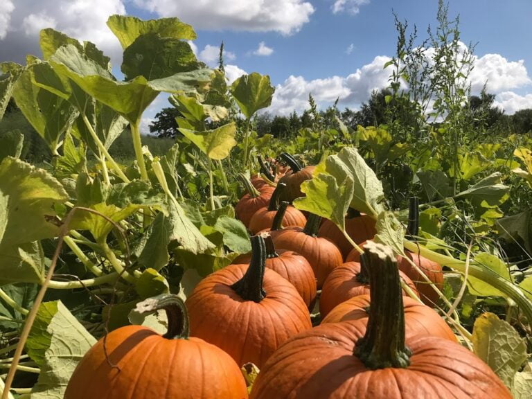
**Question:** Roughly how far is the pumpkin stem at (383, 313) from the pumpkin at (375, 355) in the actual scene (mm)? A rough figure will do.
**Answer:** 52

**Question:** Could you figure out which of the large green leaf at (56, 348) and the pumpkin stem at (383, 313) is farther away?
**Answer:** large green leaf

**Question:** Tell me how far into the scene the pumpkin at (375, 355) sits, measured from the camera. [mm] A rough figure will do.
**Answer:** 827

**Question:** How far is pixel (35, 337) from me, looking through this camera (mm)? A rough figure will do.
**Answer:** 1059

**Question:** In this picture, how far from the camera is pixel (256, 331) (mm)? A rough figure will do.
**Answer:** 1065

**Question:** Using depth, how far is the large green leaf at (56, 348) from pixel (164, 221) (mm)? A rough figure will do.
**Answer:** 285

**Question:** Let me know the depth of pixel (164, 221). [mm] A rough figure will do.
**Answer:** 1164

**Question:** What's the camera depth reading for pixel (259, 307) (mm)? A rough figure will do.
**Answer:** 1092

